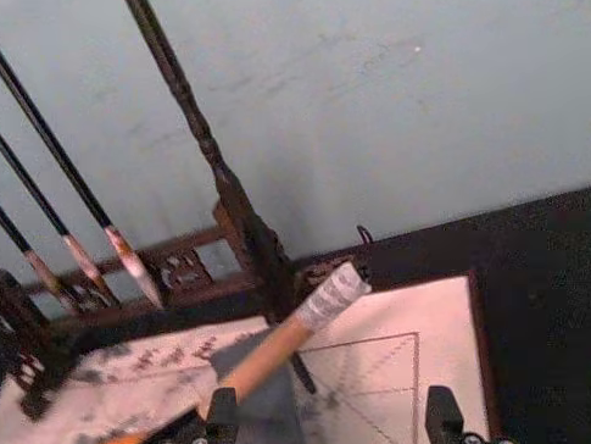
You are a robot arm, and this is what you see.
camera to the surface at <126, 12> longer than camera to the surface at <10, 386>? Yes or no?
no

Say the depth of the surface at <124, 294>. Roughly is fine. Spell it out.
five hundred seventy millimetres

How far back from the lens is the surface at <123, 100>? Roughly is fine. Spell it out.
four hundred fifty-three millimetres

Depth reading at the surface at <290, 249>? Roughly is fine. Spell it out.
four hundred ninety-nine millimetres

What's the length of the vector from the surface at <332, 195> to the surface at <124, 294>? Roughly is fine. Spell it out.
two hundred eighty-five millimetres

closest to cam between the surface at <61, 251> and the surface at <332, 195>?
the surface at <332, 195>

